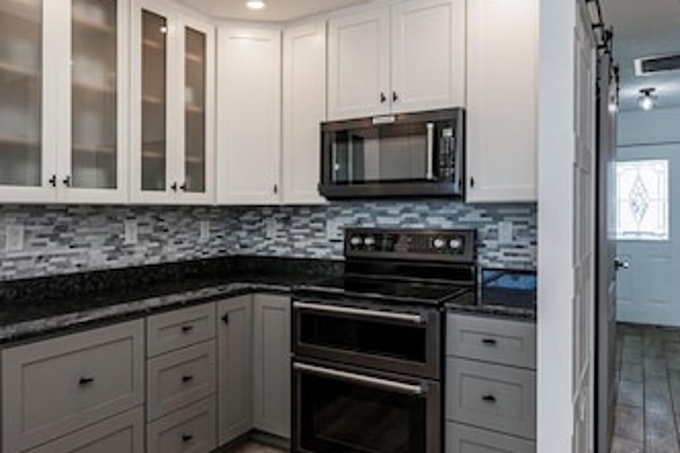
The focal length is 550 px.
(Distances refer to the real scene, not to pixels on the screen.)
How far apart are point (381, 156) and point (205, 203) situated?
1.04 meters

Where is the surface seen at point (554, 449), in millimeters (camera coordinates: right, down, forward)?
(786, 837, 2199)

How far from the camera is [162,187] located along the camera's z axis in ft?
9.36

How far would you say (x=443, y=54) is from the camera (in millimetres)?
2841

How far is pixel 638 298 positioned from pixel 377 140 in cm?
492

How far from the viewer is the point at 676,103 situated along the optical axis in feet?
20.3

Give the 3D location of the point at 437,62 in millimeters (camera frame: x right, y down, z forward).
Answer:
(475, -838, 2854)

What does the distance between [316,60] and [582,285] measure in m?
1.84

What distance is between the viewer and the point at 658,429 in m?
3.56

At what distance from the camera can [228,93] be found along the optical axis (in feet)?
10.7

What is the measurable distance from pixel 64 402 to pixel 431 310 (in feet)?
5.03

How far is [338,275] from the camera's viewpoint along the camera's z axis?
339 centimetres

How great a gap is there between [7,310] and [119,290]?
0.72 m

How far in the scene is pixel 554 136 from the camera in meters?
2.15

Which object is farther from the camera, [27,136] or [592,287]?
[592,287]

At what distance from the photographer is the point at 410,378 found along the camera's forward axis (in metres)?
2.50

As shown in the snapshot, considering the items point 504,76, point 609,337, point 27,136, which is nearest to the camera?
point 27,136

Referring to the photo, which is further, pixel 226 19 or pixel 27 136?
pixel 226 19

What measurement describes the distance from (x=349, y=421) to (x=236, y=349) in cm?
69

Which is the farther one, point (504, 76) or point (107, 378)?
point (504, 76)

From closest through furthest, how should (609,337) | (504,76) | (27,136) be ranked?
(27,136)
(504,76)
(609,337)

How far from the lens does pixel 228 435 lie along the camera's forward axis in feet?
9.42

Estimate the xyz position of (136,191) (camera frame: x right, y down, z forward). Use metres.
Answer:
(-1.04, -0.18, 2.66)
